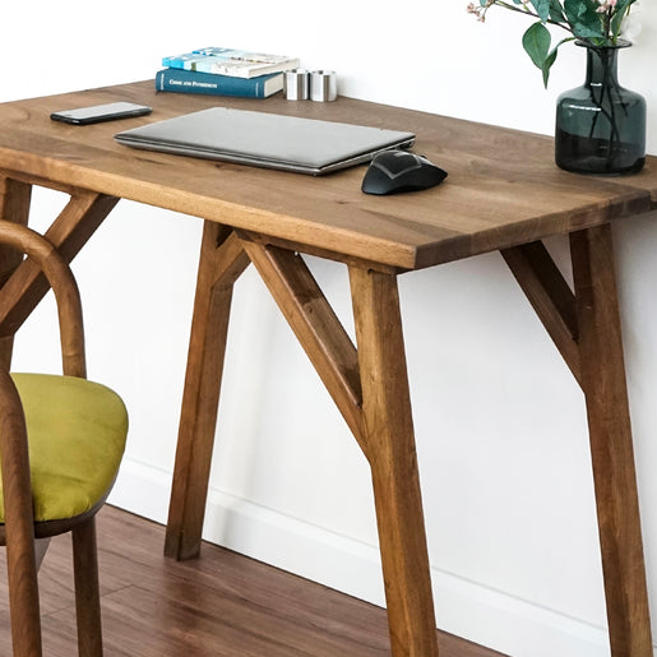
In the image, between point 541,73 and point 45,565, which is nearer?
point 541,73

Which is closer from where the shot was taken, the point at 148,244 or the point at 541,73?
the point at 541,73

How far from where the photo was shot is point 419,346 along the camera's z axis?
9.24ft

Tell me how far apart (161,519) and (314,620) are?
0.48 m

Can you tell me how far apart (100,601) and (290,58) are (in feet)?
2.89

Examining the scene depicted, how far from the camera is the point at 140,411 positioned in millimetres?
3262

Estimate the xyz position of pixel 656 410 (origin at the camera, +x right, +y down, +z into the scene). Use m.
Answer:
(0.45, 0.11, 2.55)

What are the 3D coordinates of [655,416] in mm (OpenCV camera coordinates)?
(448, 121, 2556)

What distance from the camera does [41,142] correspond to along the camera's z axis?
248 centimetres

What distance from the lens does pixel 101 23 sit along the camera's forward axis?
315 centimetres

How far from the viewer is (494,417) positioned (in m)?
2.74

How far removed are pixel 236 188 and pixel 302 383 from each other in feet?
2.61

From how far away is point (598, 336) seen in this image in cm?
241

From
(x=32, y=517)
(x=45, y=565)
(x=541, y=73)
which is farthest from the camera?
(x=45, y=565)

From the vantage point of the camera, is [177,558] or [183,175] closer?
[183,175]

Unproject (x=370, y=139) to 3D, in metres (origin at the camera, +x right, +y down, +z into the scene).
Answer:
(0.06, -0.25, 2.44)

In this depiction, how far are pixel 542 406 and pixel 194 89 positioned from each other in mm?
704

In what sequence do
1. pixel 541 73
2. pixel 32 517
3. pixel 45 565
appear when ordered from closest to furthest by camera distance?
pixel 32 517 → pixel 541 73 → pixel 45 565

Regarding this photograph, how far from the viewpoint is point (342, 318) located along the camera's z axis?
289cm

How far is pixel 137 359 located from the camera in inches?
127

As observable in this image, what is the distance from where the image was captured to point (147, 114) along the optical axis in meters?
2.66

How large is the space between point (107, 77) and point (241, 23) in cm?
32

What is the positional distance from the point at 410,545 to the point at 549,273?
1.44 feet
